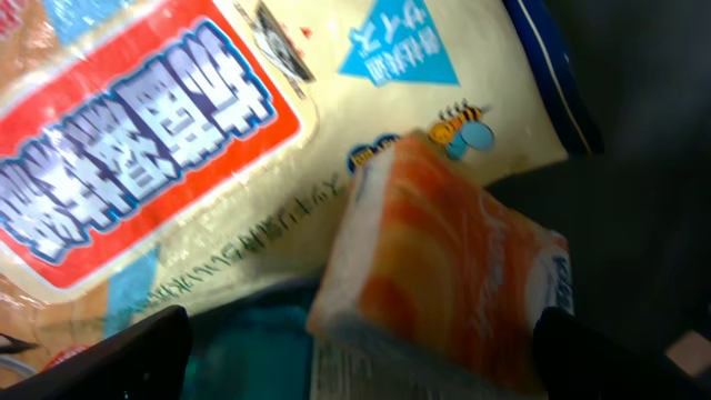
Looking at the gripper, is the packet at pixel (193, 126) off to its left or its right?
left

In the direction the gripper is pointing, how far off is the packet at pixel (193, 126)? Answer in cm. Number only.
2.2

